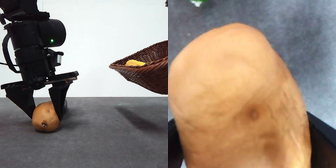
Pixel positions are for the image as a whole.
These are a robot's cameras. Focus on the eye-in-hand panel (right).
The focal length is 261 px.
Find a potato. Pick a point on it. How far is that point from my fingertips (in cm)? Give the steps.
Where the fingertips would meet: at (244, 120), depth ≈ 13.3 cm
Potato: at (240, 112), depth ≈ 9.5 cm
Ahead = object depth - fingertip depth = 9.5 - 13.3 = -3.8 cm
Right of the fingertips ≈ -0.1 cm
Down from the fingertips ≈ -1.0 cm
Straight-line distance = √(ahead² + right² + down²) = √((-3.8)² + (-0.1)² + (-1.0)²) = 3.9 cm
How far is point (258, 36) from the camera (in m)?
0.103
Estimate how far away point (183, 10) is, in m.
0.141
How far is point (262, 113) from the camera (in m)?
0.096
